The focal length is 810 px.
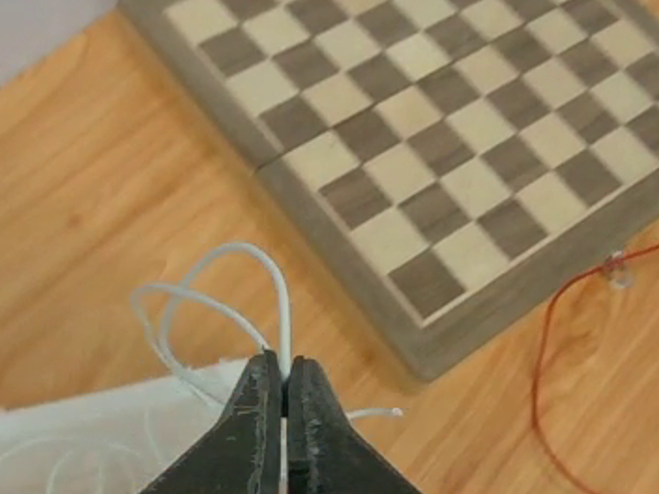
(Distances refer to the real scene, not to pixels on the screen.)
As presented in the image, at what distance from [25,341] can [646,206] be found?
344mm

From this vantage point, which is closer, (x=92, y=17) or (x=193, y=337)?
(x=193, y=337)

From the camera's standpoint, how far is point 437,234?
1.419 ft

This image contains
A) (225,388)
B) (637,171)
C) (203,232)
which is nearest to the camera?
(225,388)

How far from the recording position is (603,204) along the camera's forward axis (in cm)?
46.0

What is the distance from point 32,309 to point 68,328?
0.02 metres

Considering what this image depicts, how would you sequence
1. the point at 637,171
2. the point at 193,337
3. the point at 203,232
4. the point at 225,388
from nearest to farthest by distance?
the point at 225,388 < the point at 193,337 < the point at 203,232 < the point at 637,171

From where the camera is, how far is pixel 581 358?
439 millimetres

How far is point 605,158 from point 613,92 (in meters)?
0.05

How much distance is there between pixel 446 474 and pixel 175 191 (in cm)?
20.9

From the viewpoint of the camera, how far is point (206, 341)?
410 millimetres

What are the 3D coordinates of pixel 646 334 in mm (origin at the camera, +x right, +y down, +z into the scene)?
(174, 48, 452)

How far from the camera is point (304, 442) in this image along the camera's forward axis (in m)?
0.10

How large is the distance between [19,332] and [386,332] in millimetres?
183

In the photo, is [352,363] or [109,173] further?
[109,173]

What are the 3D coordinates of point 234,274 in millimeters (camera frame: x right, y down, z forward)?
(-51, 15, 431)

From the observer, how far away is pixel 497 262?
0.43m

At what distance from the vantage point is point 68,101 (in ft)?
1.53

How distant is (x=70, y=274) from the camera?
1.365 ft

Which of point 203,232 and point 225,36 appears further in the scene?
point 225,36

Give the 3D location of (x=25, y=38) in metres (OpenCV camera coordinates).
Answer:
(-0.173, -0.118, 0.455)

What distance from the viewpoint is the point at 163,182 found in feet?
1.48

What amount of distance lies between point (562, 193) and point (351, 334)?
0.474 feet
